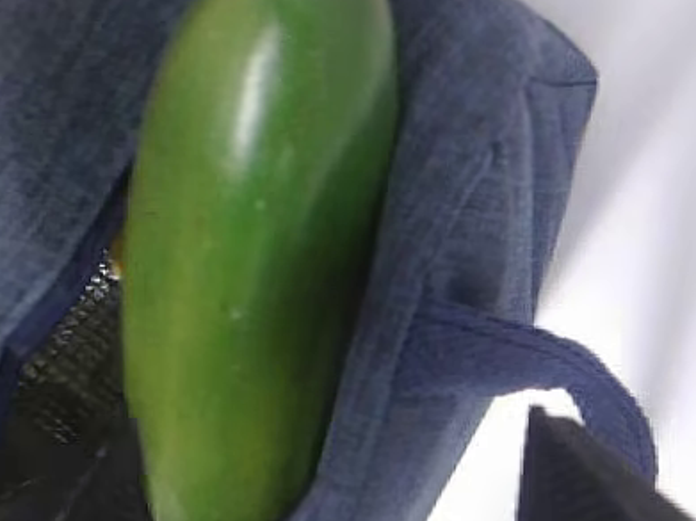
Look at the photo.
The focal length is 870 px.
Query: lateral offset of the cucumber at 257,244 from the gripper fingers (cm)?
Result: 1.1 centimetres to the left
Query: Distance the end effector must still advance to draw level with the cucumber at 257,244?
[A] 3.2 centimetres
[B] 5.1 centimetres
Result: A
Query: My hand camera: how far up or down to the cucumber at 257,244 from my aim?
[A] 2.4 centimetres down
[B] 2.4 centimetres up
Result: B
